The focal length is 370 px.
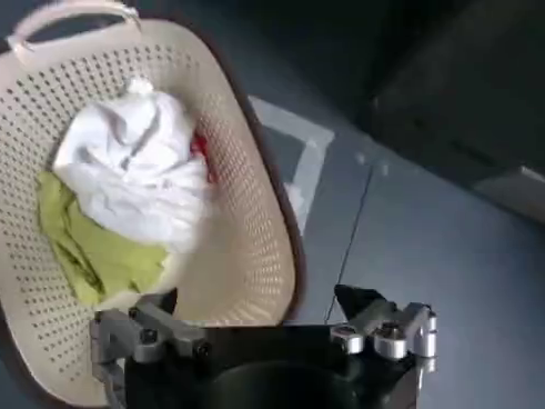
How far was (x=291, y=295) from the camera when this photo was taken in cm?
37.3

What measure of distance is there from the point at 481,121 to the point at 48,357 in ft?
1.981

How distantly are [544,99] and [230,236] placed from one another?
1.414ft

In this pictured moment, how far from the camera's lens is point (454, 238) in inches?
26.14

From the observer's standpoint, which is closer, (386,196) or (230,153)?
(230,153)

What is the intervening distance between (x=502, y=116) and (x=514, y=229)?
0.279 meters

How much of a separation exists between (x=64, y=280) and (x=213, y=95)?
307 mm

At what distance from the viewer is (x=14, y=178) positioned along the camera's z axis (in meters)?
0.429

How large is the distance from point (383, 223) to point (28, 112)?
21.96 inches

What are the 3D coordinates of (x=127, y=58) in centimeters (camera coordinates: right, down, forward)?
(-18.3, -18.3, 44.8)

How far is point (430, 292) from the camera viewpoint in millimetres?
631

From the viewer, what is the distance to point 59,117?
19.40 inches

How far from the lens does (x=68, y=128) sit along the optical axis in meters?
0.515

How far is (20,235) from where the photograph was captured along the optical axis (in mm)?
392

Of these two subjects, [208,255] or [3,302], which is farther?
[208,255]

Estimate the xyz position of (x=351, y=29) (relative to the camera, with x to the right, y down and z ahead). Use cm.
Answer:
(15.0, -33.5, 71.8)

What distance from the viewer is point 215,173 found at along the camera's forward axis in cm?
52.7

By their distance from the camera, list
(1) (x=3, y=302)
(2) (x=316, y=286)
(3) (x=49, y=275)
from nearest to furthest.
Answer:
1. (1) (x=3, y=302)
2. (3) (x=49, y=275)
3. (2) (x=316, y=286)

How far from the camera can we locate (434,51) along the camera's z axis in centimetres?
47.7

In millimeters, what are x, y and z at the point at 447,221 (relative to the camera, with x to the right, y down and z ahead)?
(307, 31, 669)

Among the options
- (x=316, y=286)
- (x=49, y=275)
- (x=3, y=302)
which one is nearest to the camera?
(x=3, y=302)

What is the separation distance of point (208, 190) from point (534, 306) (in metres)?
0.599

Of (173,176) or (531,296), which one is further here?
(531,296)
